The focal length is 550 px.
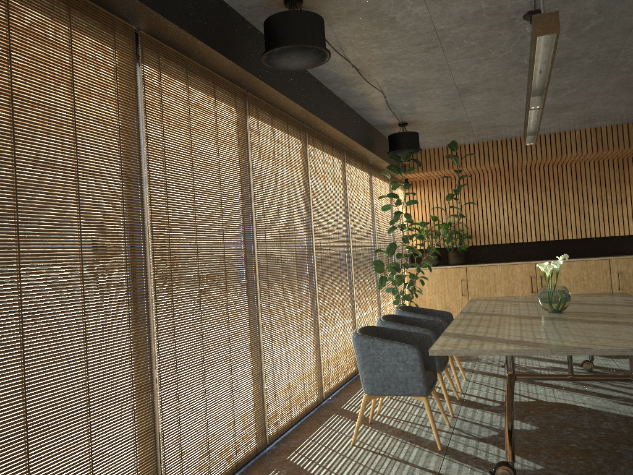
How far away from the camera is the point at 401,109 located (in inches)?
287

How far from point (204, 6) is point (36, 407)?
2685mm

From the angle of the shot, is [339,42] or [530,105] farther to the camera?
[530,105]

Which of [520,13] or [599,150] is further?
[599,150]

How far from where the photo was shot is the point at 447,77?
19.9 feet

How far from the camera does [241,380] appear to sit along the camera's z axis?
431 cm

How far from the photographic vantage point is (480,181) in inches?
442

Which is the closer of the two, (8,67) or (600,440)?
(8,67)

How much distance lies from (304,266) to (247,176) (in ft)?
4.72

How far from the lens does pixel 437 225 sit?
434 inches

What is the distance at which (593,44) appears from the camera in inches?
212

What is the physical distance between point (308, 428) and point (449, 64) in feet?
12.8

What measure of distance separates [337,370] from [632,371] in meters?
3.36

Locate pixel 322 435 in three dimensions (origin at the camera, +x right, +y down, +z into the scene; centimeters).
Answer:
(6, 178, 491)

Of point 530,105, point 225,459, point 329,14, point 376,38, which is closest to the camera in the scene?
point 225,459

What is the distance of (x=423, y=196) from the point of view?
37.4 ft

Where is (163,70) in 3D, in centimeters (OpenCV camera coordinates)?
(-101, -111, 363)

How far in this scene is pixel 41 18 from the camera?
2.68 m

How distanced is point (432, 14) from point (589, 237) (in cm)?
766

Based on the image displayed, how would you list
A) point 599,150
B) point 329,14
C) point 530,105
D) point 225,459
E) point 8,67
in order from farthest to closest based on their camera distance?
point 599,150 → point 530,105 → point 329,14 → point 225,459 → point 8,67

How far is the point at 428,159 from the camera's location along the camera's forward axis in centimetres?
1025

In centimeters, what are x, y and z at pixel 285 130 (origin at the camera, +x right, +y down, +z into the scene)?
(-32, -108, 555)

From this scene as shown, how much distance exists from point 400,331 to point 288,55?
8.69 feet
